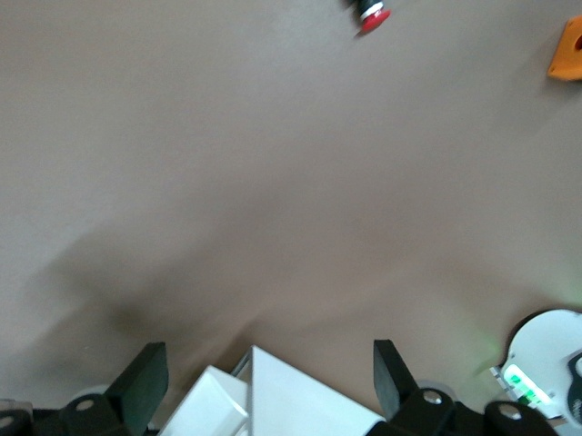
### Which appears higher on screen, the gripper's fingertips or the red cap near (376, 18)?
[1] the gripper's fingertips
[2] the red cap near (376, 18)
[2]

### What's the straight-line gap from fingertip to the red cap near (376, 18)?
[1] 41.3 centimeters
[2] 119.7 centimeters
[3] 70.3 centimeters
[1]

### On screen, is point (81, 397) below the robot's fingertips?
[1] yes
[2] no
[1]

